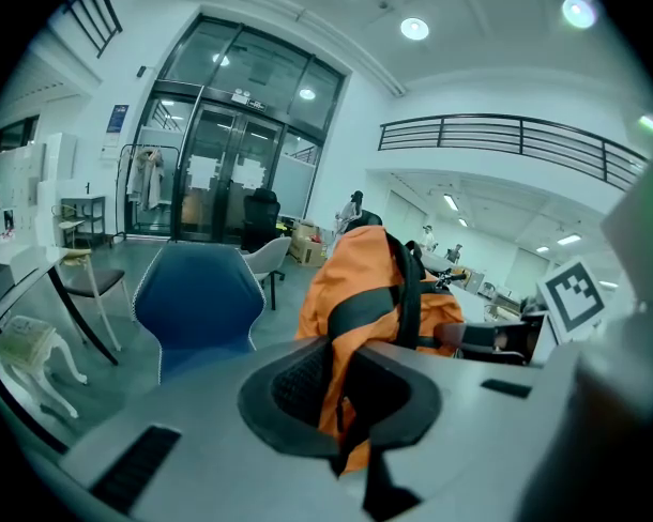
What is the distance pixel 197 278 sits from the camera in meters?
0.474

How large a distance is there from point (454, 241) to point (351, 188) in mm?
4641

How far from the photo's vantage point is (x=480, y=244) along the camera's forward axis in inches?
172.42

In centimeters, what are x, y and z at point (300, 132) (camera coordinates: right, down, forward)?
(-56.2, -266.5, 279.2)

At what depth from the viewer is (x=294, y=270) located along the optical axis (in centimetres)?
262.2

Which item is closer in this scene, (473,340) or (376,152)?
(473,340)

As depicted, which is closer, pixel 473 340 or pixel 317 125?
pixel 473 340

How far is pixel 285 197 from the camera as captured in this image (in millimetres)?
3231

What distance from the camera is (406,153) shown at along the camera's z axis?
2.831m

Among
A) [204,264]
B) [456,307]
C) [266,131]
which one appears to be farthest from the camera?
[266,131]

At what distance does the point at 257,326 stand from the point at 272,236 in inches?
51.27

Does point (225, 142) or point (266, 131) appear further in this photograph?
point (266, 131)

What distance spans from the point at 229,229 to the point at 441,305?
335.0 centimetres

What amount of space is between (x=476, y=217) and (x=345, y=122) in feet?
16.592

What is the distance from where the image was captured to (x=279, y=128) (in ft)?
8.443

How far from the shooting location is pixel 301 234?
3.001 metres

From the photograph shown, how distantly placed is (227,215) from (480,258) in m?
7.472

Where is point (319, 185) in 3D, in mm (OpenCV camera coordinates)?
(-152, -1578, 3186)

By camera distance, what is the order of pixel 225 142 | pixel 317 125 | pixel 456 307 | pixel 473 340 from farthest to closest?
pixel 317 125 > pixel 225 142 > pixel 456 307 > pixel 473 340

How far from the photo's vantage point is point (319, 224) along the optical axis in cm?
345.0

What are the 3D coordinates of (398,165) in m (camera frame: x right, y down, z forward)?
(1.549, -2.072, 2.991)

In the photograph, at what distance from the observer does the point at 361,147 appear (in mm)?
3301

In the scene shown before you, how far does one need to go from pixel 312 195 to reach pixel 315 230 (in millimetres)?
906
